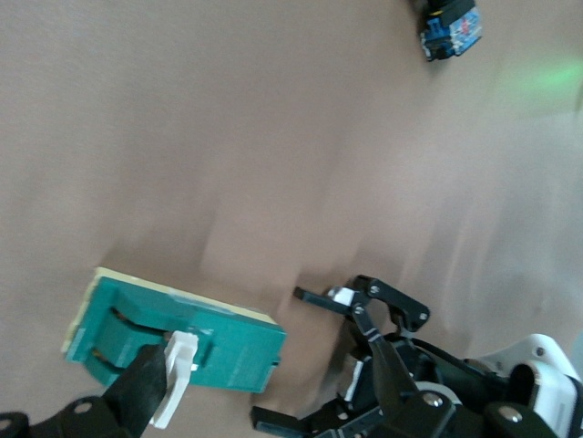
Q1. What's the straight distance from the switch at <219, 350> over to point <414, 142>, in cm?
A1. 22.8 centimeters

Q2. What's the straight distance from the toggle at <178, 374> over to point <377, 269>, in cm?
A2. 20.3 centimeters

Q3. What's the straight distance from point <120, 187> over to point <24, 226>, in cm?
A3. 4.9 centimeters

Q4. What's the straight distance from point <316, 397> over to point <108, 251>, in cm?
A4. 20.7 centimeters

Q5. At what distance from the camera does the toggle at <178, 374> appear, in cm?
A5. 14.7 centimeters

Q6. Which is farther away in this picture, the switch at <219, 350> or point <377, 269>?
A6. point <377, 269>

